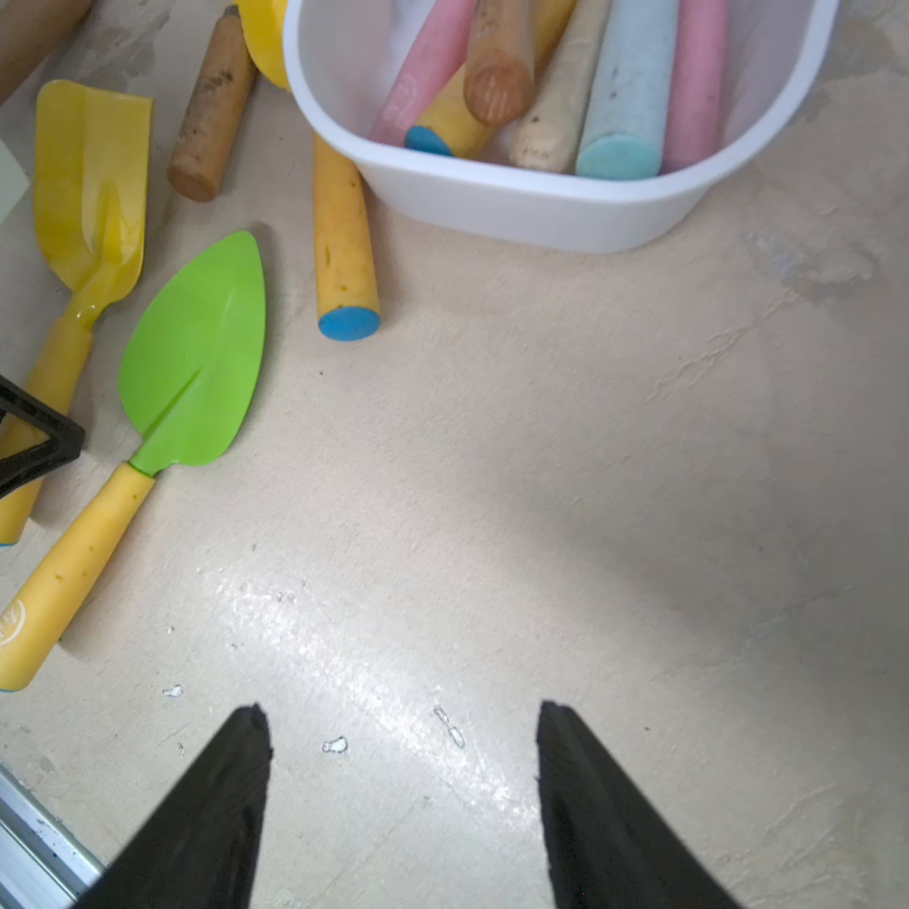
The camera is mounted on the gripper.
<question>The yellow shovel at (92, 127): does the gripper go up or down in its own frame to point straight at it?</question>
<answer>Up</answer>
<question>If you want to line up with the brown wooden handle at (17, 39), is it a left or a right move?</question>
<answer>Left</answer>
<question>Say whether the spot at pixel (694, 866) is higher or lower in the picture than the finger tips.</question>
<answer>Lower</answer>
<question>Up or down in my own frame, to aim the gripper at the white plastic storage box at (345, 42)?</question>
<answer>Up</answer>
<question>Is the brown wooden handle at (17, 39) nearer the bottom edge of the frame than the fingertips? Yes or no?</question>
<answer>No</answer>
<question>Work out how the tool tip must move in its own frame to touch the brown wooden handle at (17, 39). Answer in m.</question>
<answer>0.196 meters left, 0.146 meters up, 0.253 meters forward</answer>
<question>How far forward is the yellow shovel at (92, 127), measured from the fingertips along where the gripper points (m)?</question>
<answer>0.218 meters</answer>
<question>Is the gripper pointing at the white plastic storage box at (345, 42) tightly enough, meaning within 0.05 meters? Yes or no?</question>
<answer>No</answer>
